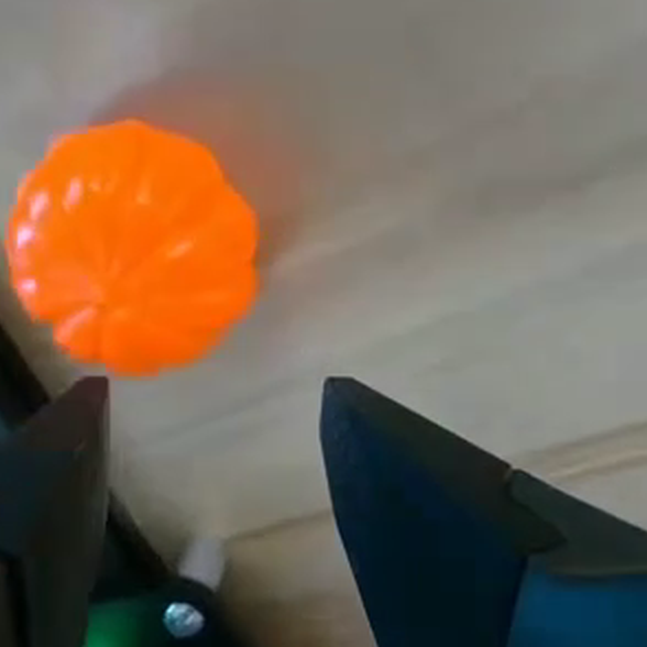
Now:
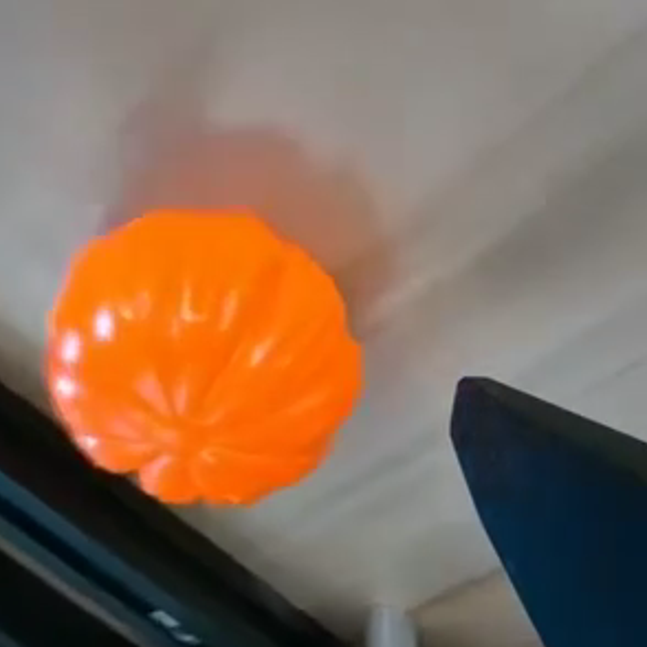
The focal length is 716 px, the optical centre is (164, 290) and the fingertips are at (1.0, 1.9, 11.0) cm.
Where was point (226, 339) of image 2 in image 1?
[164, 228]
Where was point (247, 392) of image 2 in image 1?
[167, 274]
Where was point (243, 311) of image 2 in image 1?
[181, 212]
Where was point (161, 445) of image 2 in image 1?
[88, 299]
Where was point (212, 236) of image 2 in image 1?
[175, 152]
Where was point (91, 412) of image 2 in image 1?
[39, 258]
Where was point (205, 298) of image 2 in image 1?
[157, 193]
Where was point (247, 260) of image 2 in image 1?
[195, 176]
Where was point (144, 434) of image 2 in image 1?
[77, 286]
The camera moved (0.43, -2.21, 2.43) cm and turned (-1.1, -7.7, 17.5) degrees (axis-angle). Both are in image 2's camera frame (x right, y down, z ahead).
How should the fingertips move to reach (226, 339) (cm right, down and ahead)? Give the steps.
Same point in image 1: (164, 228)
Lens distortion: small
With the camera's turn undone = (164, 228) rotated by (1.1, 7.7, -17.5) degrees = (238, 202)
Disparity in y = 202 − 339 = -137 px
Pixels from centre = 202 − 290 = -88 px
Depth = (focal length × move down − pixels from centre × move ahead) ÷ disparity = (716 × (-2.21) − (-88) × 2.43) ÷ (-137) = (-1582.36 − (-213.84)) ÷ (-137) = -1368.52 ÷ (-137) = 10.0 cm
Right of the camera = (x − centre x) × depth ÷ focal length = (226 − 164) × 10.0 ÷ 716 = 0.9 cm
Down from the camera = (y − centre y) × depth ÷ focal length = (339 − 290) × 10.0 ÷ 716 = 0.7 cm
Offset = (right, down, depth) − fingertips = (0.9, 0.7, 10.0) − (1.0, 1.9, 11.0) = (-0.1, -1.2, -1.0) cm
Between the fingers? maybe
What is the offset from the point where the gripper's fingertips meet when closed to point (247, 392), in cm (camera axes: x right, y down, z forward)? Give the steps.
Same point in image 1: (167, 274)
Lens distortion: small
With the camera's turn undone = (167, 274) rotated by (1.1, 7.7, -17.5) degrees = (255, 245)
Disparity in y = 245 − 392 = -147 px
Pixels from centre = 245 − 290 = -45 px
Depth = (focal length × move down − pixels from centre × move ahead) ÷ disparity = (716 × (-2.21) − (-45) × 2.43) ÷ (-147) = (-1582.36 − (-109.35)) ÷ (-147) = -1473.01 ÷ (-147) = 10.0 cm
Right of the camera = (x − centre x) × depth ÷ focal length = (247 − 164) × 10.0 ÷ 716 = 1.2 cm
Down from the camera = (y − centre y) × depth ÷ focal length = (392 − 290) × 10.0 ÷ 716 = 1.4 cm
Offset = (right, down, depth) − fingertips = (1.2, 1.4, 10.0) − (1.0, 1.9, 11.0) = (0.2, -0.5, -1.0) cm
Between the fingers? yes
